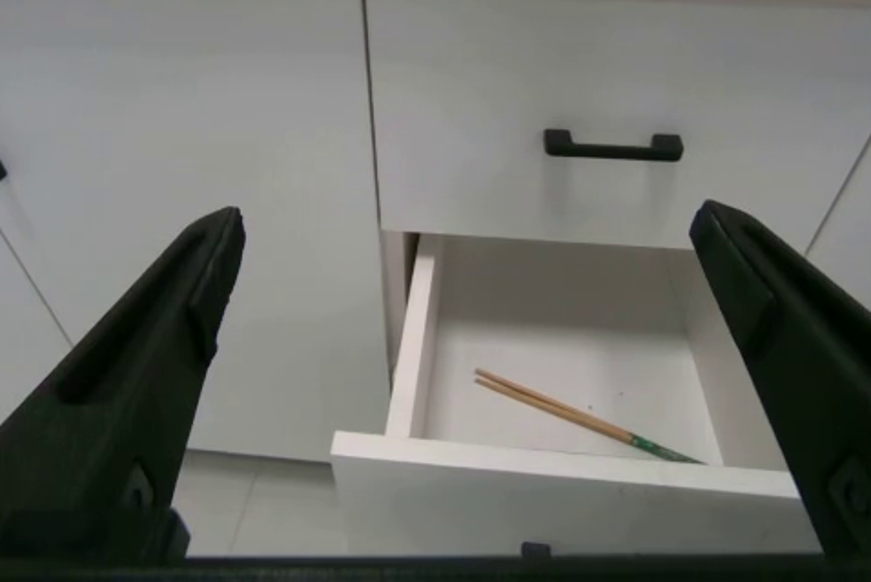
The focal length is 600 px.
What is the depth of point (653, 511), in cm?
40.0
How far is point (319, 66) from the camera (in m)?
0.45
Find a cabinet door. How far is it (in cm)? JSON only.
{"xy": [124, 165], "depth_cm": 52.7}
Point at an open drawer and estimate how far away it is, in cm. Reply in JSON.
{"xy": [560, 466], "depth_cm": 38.7}
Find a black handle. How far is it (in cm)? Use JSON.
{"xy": [614, 148], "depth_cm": 44.7}
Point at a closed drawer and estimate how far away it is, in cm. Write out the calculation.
Pixel: (469, 90)
Edge pixels: (376, 115), (869, 130)
Span in pixels = sqrt((869 - 376)^2 + (130 - 115)^2) = 493 px
True span: about 37.4 cm
Depth = focal length * true span / span in pixels = 600 * 37.4 / 493 = 45.5 cm
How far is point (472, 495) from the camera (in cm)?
40.5
